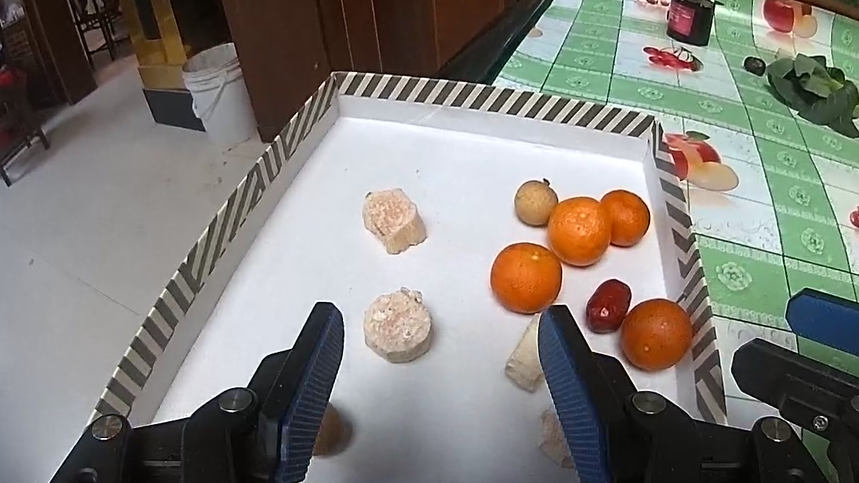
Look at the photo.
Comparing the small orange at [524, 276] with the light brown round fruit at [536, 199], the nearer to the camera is the small orange.
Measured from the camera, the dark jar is 439 millimetres away.
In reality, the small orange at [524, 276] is 31 millimetres wide.
